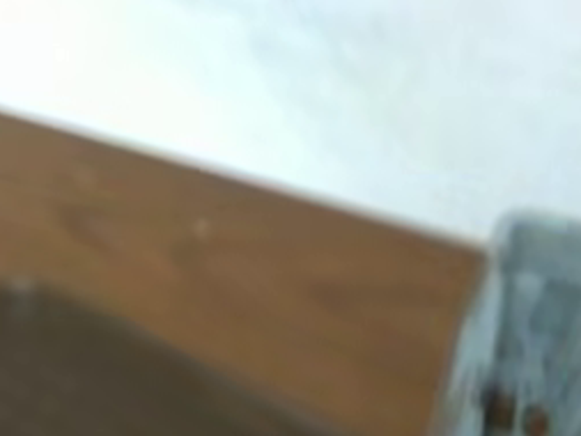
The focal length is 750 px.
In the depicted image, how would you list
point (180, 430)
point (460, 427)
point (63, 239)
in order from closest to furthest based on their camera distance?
point (460, 427) < point (180, 430) < point (63, 239)

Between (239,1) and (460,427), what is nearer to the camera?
(460,427)

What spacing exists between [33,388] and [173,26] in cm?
29.1

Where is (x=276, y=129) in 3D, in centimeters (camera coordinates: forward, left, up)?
(58.6, 1.1, 6.7)

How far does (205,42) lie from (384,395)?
0.963 feet

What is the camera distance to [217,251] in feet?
1.779

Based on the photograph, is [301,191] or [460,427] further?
[301,191]

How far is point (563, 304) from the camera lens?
1.508 feet

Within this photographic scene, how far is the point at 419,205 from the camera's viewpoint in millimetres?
580

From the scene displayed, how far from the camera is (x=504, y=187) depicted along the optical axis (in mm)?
548

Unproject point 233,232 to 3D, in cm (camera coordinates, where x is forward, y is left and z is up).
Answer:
(56.2, 4.4, -1.2)

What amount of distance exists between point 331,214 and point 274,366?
17.2 centimetres

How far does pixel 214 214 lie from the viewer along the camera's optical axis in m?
0.579

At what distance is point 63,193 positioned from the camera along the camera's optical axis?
0.581 metres

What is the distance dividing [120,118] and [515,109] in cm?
31.6

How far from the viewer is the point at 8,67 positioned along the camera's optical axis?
2.115 feet

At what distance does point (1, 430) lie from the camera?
1.291ft

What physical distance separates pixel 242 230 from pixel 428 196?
14.3 cm

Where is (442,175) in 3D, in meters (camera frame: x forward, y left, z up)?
(0.559, -0.111, 0.030)

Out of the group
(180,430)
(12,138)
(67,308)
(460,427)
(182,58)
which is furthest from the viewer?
(12,138)

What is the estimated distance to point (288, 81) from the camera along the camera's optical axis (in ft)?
1.846

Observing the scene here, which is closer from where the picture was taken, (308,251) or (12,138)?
(308,251)

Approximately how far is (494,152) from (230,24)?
0.691ft
